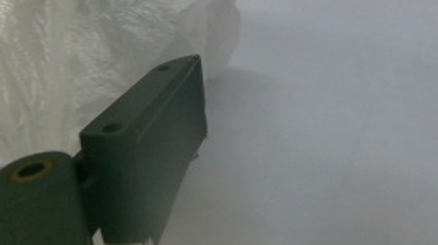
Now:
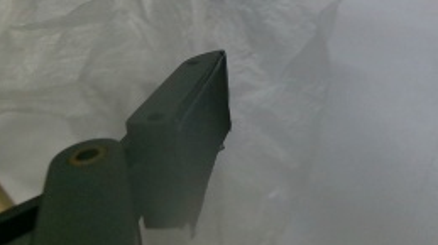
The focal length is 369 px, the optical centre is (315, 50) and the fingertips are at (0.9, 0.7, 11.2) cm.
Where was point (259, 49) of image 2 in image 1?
[121, 58]
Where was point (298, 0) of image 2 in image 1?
[159, 3]
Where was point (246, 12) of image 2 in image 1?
[105, 20]
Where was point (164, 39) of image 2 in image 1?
[19, 57]
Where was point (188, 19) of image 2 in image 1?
[45, 33]
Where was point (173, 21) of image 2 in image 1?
[34, 36]
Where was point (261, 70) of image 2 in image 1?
[123, 80]
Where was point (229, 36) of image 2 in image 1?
[92, 47]
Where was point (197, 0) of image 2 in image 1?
[52, 11]
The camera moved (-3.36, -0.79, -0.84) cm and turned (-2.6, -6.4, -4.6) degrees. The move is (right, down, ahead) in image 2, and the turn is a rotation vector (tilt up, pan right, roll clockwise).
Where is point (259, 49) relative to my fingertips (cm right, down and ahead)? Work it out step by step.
In image 1: (121, 58)
Lens distortion: small
Without the rotation = (121, 58) rotated by (2.6, 6.4, 4.6) degrees = (171, 28)
Disparity in x = 171 - 259 = -88 px
Pixels from centre = 171 - 315 = -144 px
Depth = (focal length × move right - pixels from centre × move ahead) / disparity = (369 × (-3.36) - (-144) × (-0.84)) / (-88) = (-1239.84 - 120.96) / (-88) = -1360.8 / (-88) = 15.5 cm
Right of the camera = (x - centre x) × depth / focal length = (259 - 315) × 15.5 / 369 = -2.4 cm
Down from the camera = (y - centre y) × depth / focal length = (49 - 50) × 15.5 / 369 = 0.0 cm
Offset = (right, down, depth) - fingertips = (-2.4, 0.0, 15.5) - (0.9, 0.7, 11.2) = (-3.3, -0.7, 4.3) cm
Between the fingers? no
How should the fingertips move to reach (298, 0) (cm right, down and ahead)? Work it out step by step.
In image 1: (159, 3)
Lens distortion: small
Without the rotation = (159, 3) rotated by (2.6, 6.4, 4.6) degrees = (209, -22)
Disparity in x = 209 - 298 = -89 px
Pixels from centre = 209 - 315 = -106 px
Depth = (focal length × move right - pixels from centre × move ahead) / disparity = (369 × (-3.36) - (-106) × (-0.84)) / (-89) = (-1239.84 - 89.04) / (-89) = -1328.88 / (-89) = 14.9 cm
Right of the camera = (x - centre x) × depth / focal length = (298 - 315) × 14.9 / 369 = -0.7 cm
Down from the camera = (y - centre y) × depth / focal length = (0 - 50) × 14.9 / 369 = -2.0 cm
Offset = (right, down, depth) - fingertips = (-0.7, -2.0, 14.9) - (0.9, 0.7, 11.2) = (-1.6, -2.7, 3.7) cm
Between the fingers? no
